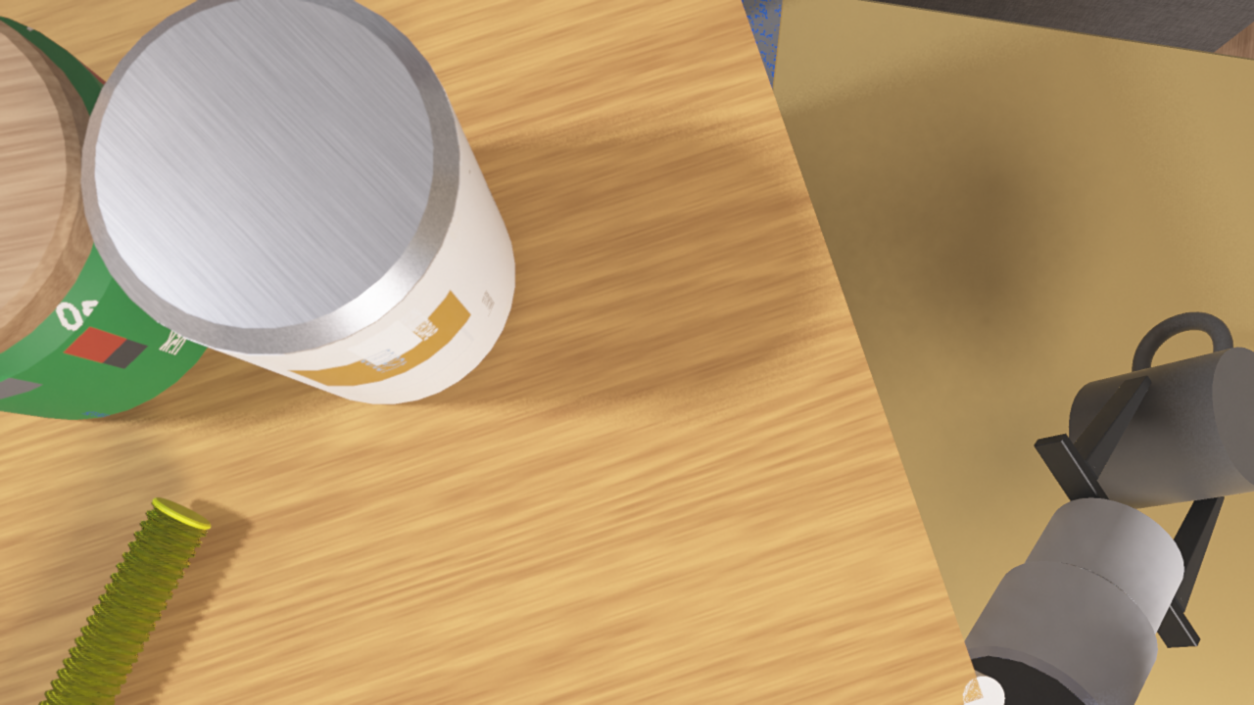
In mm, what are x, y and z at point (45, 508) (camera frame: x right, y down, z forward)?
(-149, 40, 347)

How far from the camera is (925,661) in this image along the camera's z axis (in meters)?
0.342

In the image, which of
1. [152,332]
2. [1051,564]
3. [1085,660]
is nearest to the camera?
[152,332]

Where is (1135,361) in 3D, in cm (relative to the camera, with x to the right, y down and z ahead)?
(27.5, 0.5, 73.2)

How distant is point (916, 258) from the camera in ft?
2.775

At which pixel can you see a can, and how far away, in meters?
[299, 198], 0.231 meters

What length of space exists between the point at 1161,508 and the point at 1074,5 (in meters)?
1.018

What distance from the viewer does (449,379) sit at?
0.334 m

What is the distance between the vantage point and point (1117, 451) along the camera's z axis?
2.240 ft

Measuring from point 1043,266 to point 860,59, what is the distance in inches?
6.85

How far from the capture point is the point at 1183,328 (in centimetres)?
72.2

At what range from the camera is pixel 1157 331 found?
73.1 cm

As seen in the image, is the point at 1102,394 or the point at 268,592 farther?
the point at 1102,394

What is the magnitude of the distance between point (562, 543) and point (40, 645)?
134 millimetres

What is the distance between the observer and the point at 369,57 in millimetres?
234

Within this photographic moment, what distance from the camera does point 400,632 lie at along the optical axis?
0.343m

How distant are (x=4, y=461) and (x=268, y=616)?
0.261 feet

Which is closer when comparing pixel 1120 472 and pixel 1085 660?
pixel 1085 660
